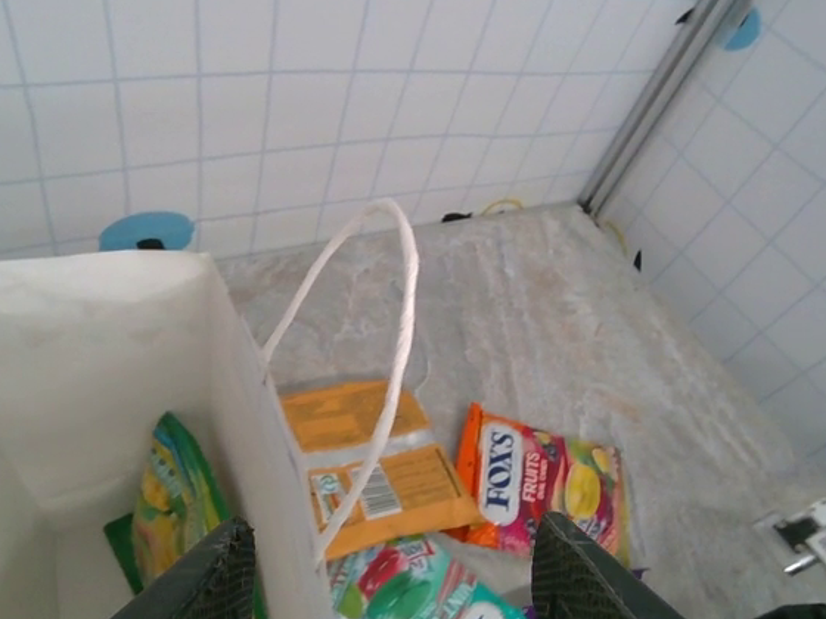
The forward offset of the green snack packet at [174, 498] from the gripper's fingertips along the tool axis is 0.179 m.
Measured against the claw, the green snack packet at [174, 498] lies left.
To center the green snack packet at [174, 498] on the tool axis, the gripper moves 0.122 m left and 0.154 m down.
